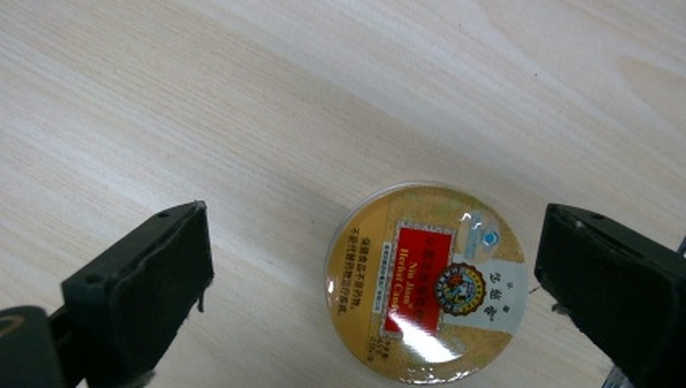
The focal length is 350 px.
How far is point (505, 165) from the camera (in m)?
0.142
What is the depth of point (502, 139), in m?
0.142
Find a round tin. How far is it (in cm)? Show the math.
Position in the image: (424, 286)
Edges: (326, 283), (525, 283)
Size in pixels = 525 - 326 = 199 px
Real size ≈ 6.5 cm
Distance = focal length * real size / size in pixels = 350 * 6.5 / 199 = 11.4 cm
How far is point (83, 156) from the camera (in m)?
0.144
